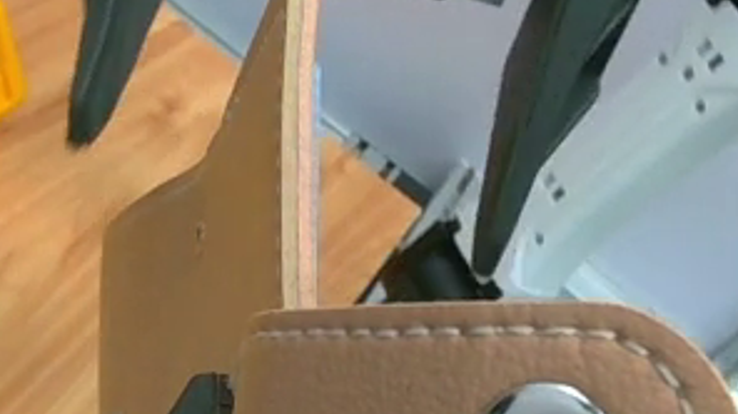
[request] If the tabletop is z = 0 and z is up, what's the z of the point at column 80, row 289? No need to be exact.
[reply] It's 0.00 m up.
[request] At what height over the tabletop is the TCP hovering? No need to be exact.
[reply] The tips are 0.39 m up.
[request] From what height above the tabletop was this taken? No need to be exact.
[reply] It's 0.50 m up.
